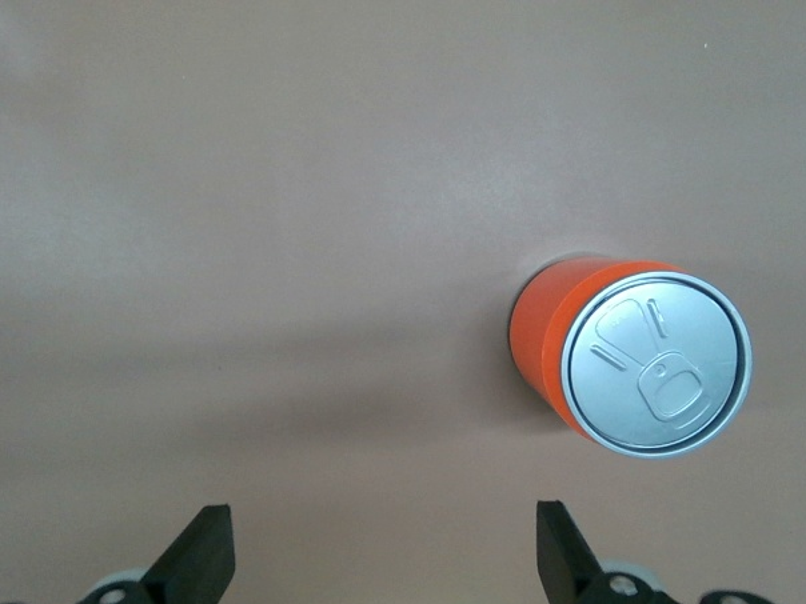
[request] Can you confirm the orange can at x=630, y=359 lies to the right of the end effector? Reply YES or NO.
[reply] YES
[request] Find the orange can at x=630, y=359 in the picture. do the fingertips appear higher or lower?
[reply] lower
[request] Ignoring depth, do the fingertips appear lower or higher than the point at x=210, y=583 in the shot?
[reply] higher
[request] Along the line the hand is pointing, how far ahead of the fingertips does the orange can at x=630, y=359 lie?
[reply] 10.7 in
